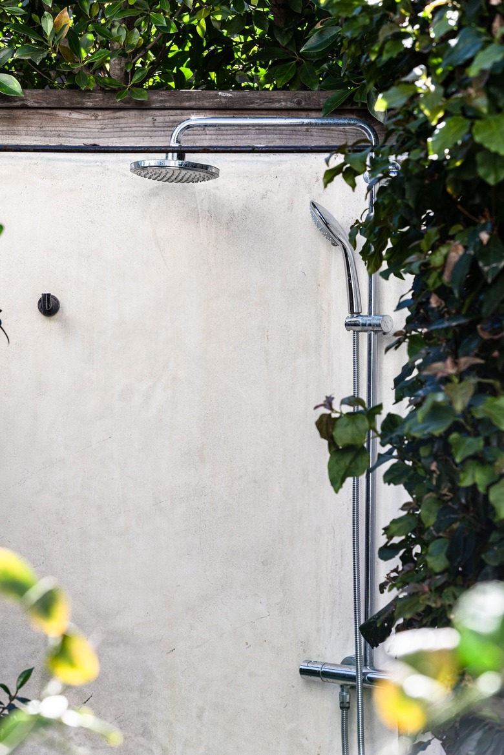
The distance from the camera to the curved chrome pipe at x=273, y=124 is 253cm.
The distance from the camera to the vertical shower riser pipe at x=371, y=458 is 246cm.
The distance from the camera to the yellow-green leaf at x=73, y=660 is 112cm.
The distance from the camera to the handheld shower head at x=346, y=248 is 249cm.
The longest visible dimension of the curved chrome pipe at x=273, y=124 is 42cm.
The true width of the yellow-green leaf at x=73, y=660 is 4cm.
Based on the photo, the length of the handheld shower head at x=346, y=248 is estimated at 25cm.
